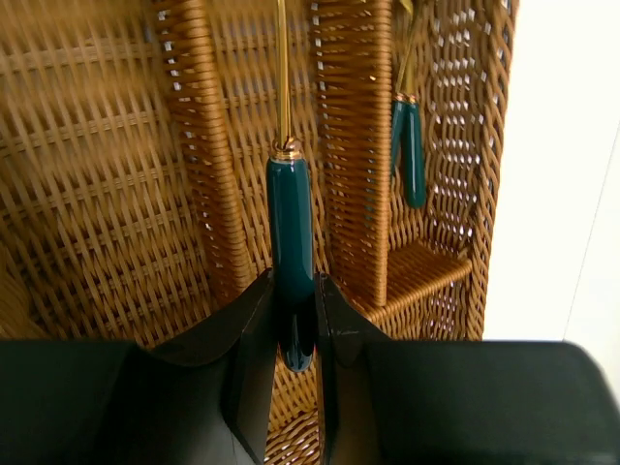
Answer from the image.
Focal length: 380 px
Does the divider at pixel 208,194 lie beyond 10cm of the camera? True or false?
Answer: true
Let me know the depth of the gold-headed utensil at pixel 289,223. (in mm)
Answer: 109mm
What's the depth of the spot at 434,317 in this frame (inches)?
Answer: 13.2in
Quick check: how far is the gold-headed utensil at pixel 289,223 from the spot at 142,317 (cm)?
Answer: 14.0cm
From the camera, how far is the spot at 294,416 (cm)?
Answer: 29.7cm
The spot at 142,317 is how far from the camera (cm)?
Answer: 20.8cm
